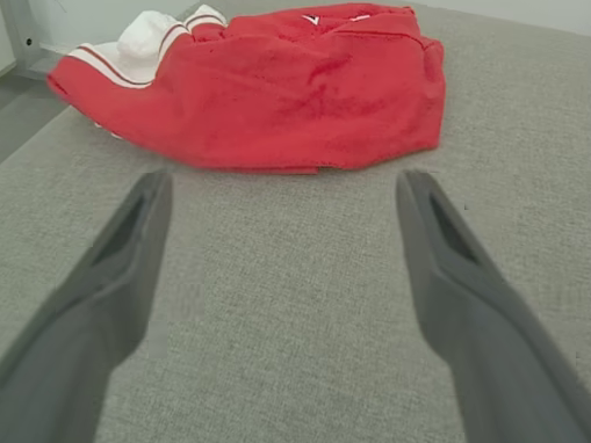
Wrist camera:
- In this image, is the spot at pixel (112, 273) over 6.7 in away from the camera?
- Nope
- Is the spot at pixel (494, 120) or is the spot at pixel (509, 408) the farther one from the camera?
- The spot at pixel (494, 120)
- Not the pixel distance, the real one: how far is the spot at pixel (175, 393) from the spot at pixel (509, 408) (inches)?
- About 8.2 in
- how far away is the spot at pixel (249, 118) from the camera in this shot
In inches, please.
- About 12.3 in
